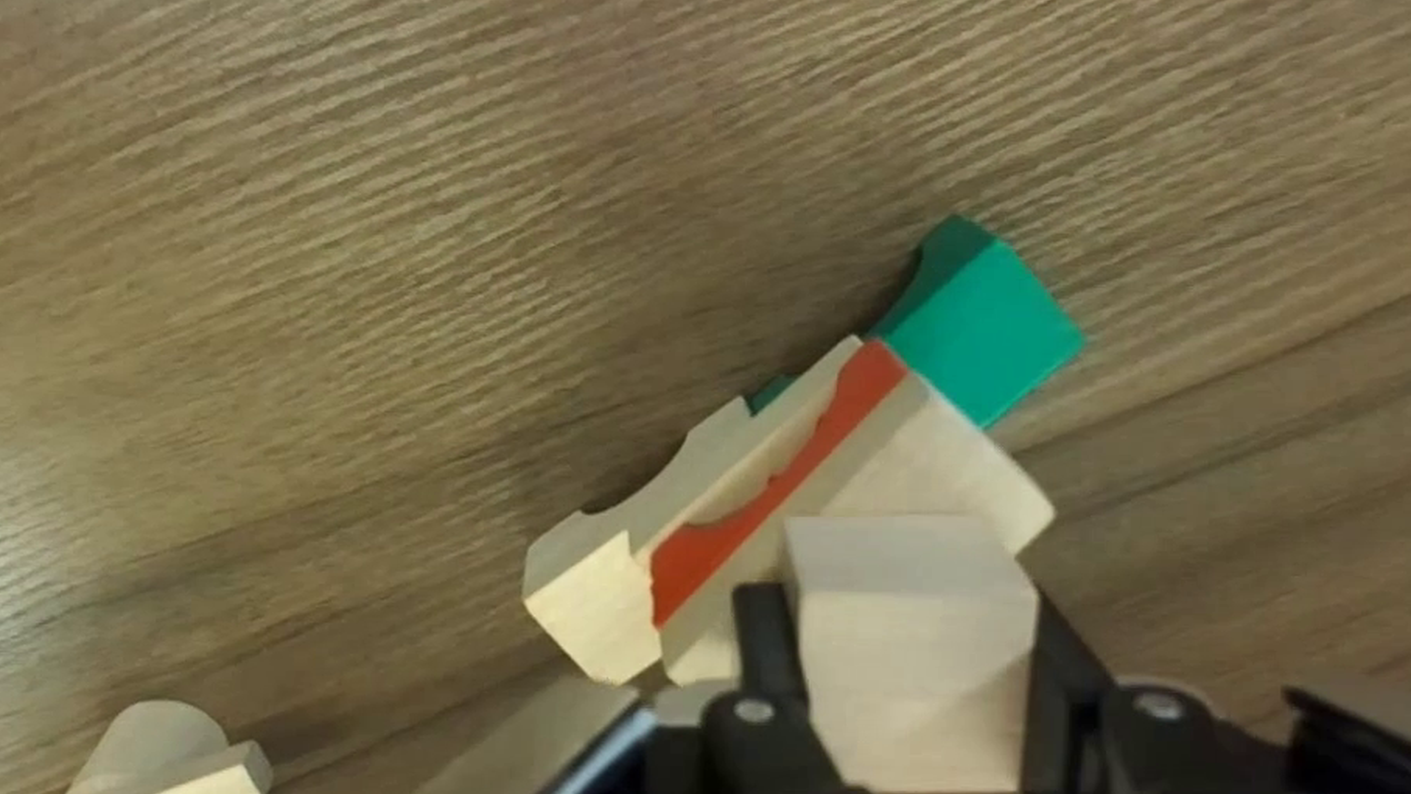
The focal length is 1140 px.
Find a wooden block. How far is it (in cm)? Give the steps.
Position in the image: (912, 589)
Opposite edges: (911, 516), (911, 791)
Size in pixels = 791 - 516 = 275 px
Actual size ≈ 3.9 cm
Distance = focal length · actual size / size in pixels = 1140 · 3.9 / 275 = 16.2 cm
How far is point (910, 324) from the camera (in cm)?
22.3
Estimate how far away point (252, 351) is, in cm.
24.5
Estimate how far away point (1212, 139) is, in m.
0.24
